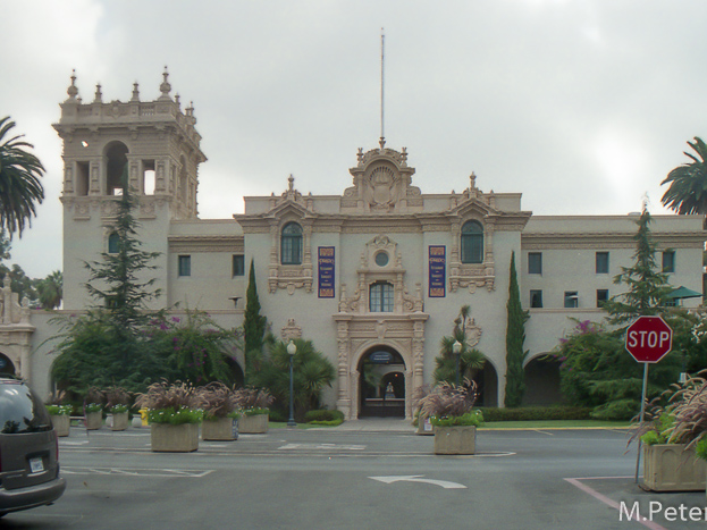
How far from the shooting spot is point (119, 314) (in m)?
29.6

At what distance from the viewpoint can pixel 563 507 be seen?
12.1 metres

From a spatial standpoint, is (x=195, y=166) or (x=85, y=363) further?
(x=195, y=166)

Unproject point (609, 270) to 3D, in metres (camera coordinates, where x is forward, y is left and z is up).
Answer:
(46.60, -15.21, -0.34)

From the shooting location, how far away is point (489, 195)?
44194 mm

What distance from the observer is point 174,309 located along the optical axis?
157ft

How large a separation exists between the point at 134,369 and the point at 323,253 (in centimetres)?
1667

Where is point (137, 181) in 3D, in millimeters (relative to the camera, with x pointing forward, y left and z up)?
(47717, 12924, 5035)

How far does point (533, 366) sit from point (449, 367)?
23.3 ft

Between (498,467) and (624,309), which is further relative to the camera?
(624,309)

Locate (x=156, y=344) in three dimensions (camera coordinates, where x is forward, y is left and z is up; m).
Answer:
(38.96, 9.67, -3.89)

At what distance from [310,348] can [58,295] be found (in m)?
37.5

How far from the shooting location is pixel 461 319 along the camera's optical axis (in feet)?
142

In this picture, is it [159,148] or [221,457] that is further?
[159,148]

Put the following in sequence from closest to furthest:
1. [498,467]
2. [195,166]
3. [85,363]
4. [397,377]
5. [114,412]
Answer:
[498,467] < [114,412] < [85,363] < [195,166] < [397,377]

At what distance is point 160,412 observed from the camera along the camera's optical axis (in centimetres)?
2080

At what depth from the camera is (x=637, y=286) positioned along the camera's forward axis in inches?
1518

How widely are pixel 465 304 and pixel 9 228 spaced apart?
30.4 meters

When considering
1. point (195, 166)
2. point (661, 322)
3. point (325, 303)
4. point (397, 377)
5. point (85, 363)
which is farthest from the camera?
point (397, 377)

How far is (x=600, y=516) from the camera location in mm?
11311

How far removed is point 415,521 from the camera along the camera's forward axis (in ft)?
36.7

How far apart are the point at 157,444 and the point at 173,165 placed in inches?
1208

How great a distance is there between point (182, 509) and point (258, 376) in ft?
96.5
